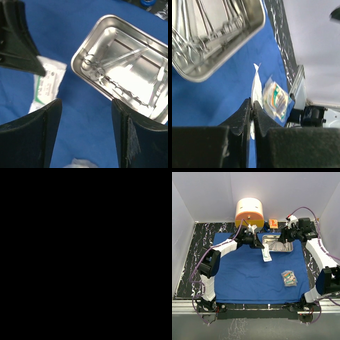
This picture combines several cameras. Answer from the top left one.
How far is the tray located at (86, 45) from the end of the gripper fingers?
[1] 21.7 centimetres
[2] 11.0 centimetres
[1]

